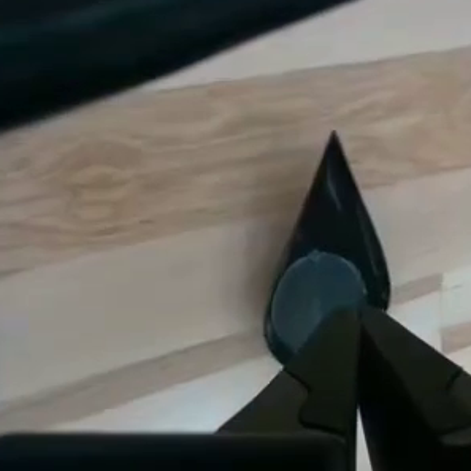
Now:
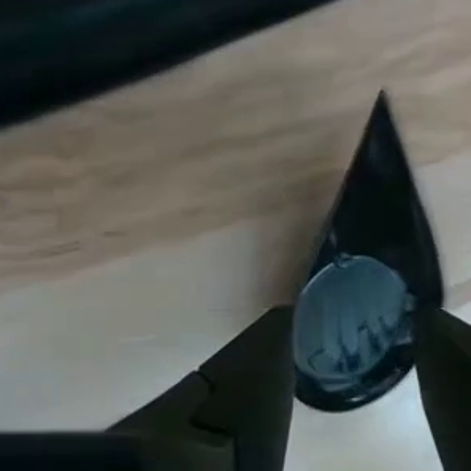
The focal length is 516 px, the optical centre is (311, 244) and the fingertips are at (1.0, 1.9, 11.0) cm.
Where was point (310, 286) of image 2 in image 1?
[288, 272]
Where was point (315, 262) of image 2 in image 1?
[289, 255]
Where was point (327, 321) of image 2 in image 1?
[301, 301]
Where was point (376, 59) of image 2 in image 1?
[338, 109]
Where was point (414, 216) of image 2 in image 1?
[362, 227]
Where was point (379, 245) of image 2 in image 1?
[337, 246]
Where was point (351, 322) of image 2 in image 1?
[319, 304]
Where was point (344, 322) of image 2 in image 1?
[314, 303]
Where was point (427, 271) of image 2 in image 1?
[375, 272]
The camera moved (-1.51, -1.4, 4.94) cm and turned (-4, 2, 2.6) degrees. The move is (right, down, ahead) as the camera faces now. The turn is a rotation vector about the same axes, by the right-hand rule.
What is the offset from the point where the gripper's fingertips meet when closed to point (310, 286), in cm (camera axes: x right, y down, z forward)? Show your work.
Same point in image 1: (288, 272)
Lens distortion: small
Without the rotation = (288, 272) rotated by (4, -2, -2.6) degrees = (270, 237)
Shift in y = 237 - 286 = -49 px
Pixels from centre = 237 - 244 = -7 px
Depth = (focal length * move down - pixels from centre * move ahead) / shift = (516 * (-1.4) - (-7) * 4.94) / (-49) = (-722.4 - (-34.58)) / (-49) = -687.82 / (-49) = 14.0 cm
Right of the camera = (x - centre x) * depth / focal length = (310 - 311) * 14.0 / 516 = 0.0 cm
Down from the camera = (y - centre y) * depth / focal length = (286 - 244) * 14.0 / 516 = 1.1 cm
Offset = (right, down, depth) - fingertips = (0.0, 1.1, 14.0) - (1.0, 1.9, 11.0) = (-1.0, -0.8, 3.0) cm
Between the fingers? no
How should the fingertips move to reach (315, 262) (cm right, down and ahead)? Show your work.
Same point in image 1: (289, 255)
Lens distortion: small
Without the rotation = (289, 255) rotated by (4, -2, -2.6) degrees = (271, 220)
Shift in x = 271 - 315 = -44 px
Pixels from centre = 271 - 311 = -40 px
Depth = (focal length * move right - pixels from centre * move ahead) / shift = (516 * (-1.51) - (-40) * 4.94) / (-44) = (-779.16 - (-197.6)) / (-44) = -581.56 / (-44) = 13.2 cm
Right of the camera = (x - centre x) * depth / focal length = (315 - 311) * 13.2 / 516 = 0.1 cm
Down from the camera = (y - centre y) * depth / focal length = (262 - 244) * 13.2 / 516 = 0.5 cm
Offset = (right, down, depth) - fingertips = (0.1, 0.5, 13.2) - (1.0, 1.9, 11.0) = (-0.9, -1.4, 2.2) cm
Between the fingers? no
